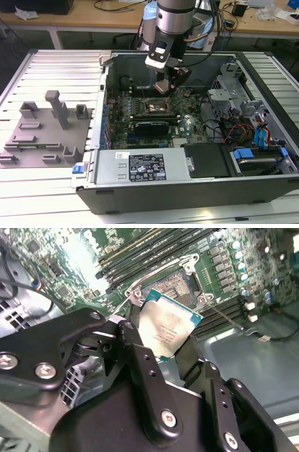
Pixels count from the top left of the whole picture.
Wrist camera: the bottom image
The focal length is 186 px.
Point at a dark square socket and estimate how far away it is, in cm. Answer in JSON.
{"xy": [172, 286], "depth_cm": 23.8}
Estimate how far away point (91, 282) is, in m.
0.240
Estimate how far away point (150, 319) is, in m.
0.140
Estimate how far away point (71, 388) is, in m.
0.306
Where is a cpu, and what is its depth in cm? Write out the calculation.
Pixel: (170, 327)
Edge pixels: (139, 313), (185, 340)
Size in pixels = √((185 - 139)² + (340 - 313)²) = 53 px
Actual size ≈ 4.3 cm
Distance = focal length · actual size / size in pixels = 186 · 4.3 / 53 = 15.1 cm
